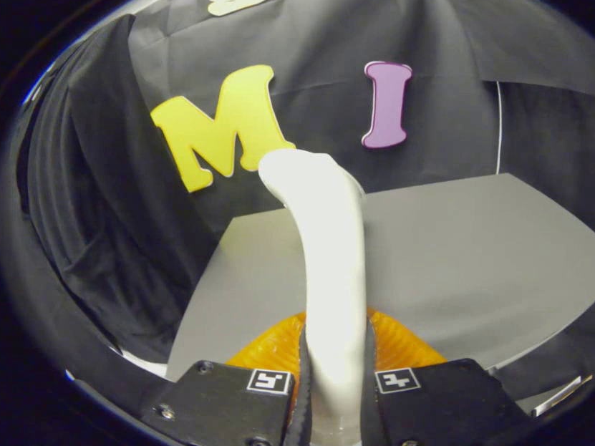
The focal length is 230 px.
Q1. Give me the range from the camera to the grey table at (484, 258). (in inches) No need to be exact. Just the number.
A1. 6

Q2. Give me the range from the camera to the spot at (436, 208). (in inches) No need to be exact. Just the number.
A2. 10

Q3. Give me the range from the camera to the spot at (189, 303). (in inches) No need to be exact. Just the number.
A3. 8

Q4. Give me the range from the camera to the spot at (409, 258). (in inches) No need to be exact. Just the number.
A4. 8

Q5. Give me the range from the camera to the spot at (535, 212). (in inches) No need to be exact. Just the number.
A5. 7

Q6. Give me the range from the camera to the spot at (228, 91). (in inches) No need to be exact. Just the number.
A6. 18

